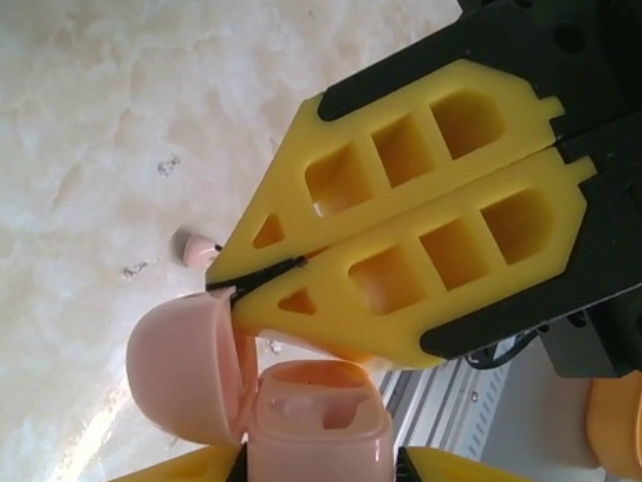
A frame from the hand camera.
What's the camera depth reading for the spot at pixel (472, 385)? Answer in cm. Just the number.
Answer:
48
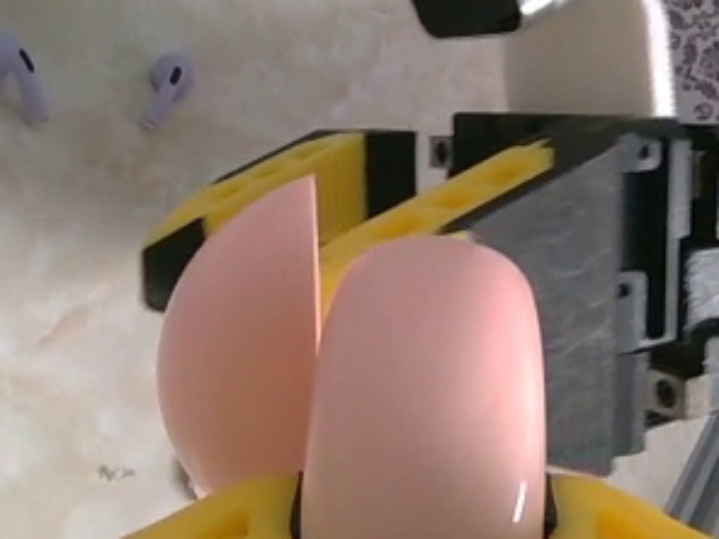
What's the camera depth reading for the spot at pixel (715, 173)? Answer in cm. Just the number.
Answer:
18
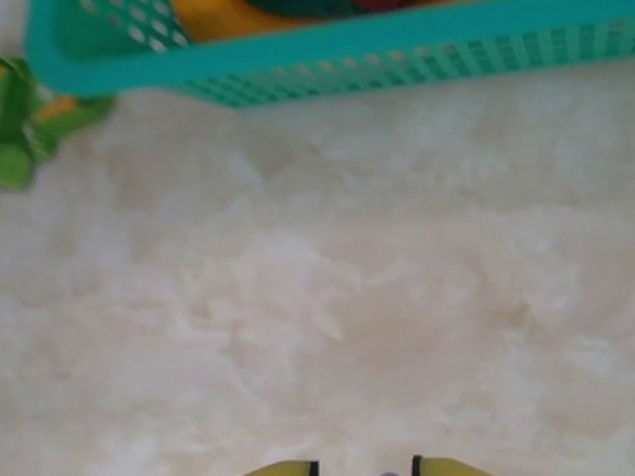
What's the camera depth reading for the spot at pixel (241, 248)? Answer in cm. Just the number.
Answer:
36
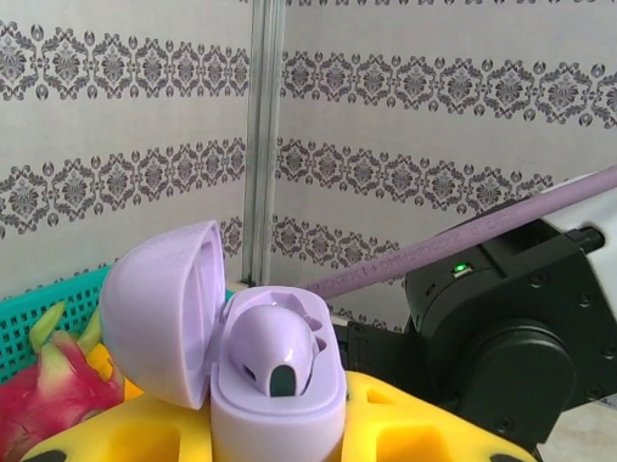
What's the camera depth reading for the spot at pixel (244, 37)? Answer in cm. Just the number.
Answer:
72
